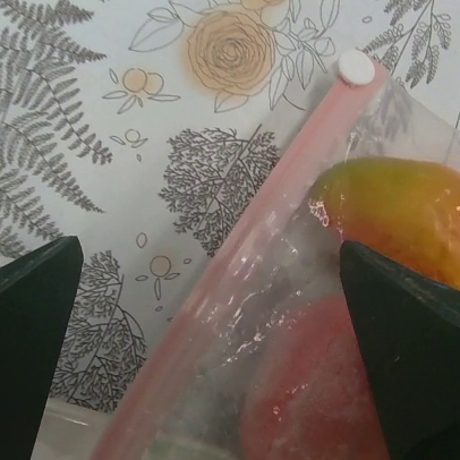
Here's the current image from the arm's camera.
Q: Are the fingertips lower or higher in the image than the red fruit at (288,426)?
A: The fingertips are higher in the image.
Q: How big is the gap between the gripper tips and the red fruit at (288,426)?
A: About 63 mm straight-line.
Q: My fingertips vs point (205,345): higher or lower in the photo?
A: The fingertips are higher in the photo.
